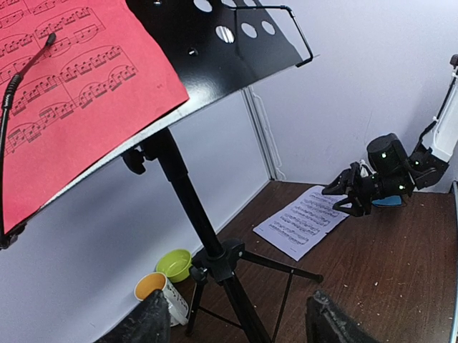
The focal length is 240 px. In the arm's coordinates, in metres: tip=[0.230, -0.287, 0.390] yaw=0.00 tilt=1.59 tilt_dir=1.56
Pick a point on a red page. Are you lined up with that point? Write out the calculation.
Red page: pixel (64, 93)
Going straight down, the gripper lands: below the picture
Error right in the picture ≈ -0.071 m
Error up in the picture ≈ 0.060 m
Picture right, in the arm's axes = (cos(yaw), sin(yaw)) = (cos(0.00), sin(0.00)) = (1.000, 0.000)
Picture up, in the arm's axes = (-sin(yaw), cos(yaw)) = (0.000, 1.000)
Move = error right × picture right + error up × picture up = -0.071 × (1.000, 0.000) + 0.060 × (0.000, 1.000) = (-0.071, 0.060) m
Goal = tip + move = (0.230, -0.287) + (-0.071, 0.060) = (0.159, -0.227) m
Distance to move = √((-0.071)² + 0.060²) = 0.093 m
Lined up (within 0.02 m)? 0.093 ≥ 0.02, so no
